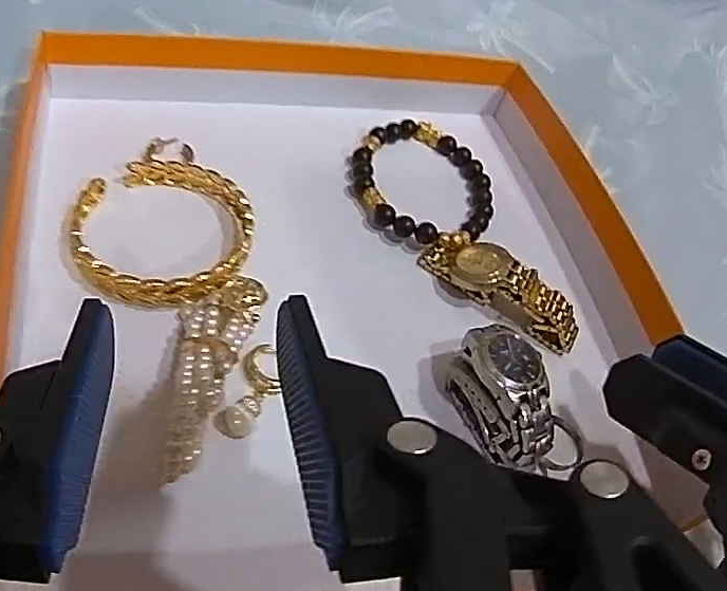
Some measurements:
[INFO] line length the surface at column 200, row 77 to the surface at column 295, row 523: 16.8 centimeters.
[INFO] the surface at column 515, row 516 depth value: 8.1 centimeters.
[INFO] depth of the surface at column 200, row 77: 23.6 centimeters.
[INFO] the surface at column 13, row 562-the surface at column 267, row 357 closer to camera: The surface at column 13, row 562.
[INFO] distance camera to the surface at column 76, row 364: 9.3 centimeters.
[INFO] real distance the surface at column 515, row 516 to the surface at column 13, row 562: 6.2 centimeters.
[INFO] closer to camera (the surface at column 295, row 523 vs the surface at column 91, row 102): The surface at column 295, row 523.
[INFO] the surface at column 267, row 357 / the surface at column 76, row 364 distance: 10.0 centimeters.
